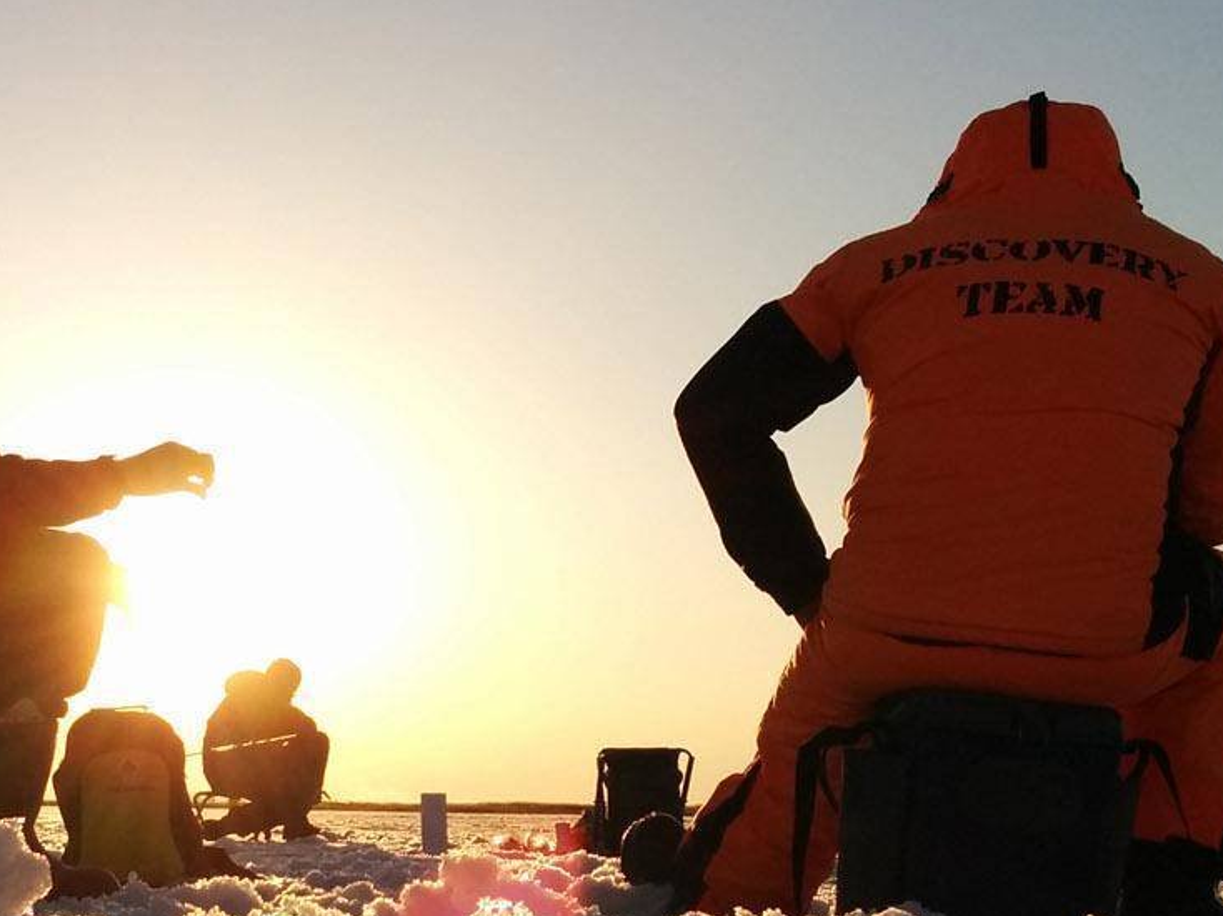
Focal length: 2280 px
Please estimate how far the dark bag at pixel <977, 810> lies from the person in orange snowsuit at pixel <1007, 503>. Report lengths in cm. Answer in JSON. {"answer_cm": 36.5}
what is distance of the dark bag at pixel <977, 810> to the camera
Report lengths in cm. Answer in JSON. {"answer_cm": 264.5}
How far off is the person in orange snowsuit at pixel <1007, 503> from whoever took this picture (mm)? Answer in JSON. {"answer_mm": 2681}
